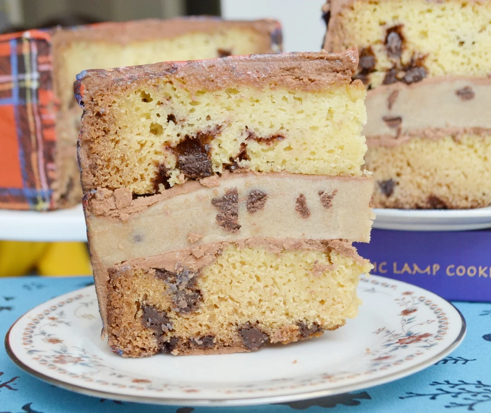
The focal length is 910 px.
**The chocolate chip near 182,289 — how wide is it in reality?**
1.3cm

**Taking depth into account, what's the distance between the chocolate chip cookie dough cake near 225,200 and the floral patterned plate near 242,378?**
6.8cm

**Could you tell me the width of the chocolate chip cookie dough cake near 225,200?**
11.8cm

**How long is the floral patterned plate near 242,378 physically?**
16.2cm

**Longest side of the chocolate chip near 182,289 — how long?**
2.0cm

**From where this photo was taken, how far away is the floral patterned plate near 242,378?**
31.6cm

